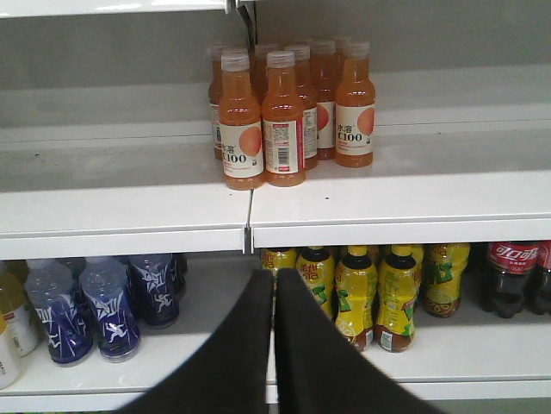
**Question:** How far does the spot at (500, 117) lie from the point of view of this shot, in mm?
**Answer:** Approx. 833 millimetres

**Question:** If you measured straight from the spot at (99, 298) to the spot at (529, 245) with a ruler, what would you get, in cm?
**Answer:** Approx. 71.4 centimetres

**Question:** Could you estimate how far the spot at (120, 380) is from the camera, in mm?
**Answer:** Approx. 706 millimetres

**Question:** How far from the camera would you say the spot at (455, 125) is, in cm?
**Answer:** Approx. 83.9 centimetres

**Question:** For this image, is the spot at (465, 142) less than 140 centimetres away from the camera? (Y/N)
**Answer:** Y

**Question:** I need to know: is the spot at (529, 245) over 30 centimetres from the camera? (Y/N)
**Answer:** Y

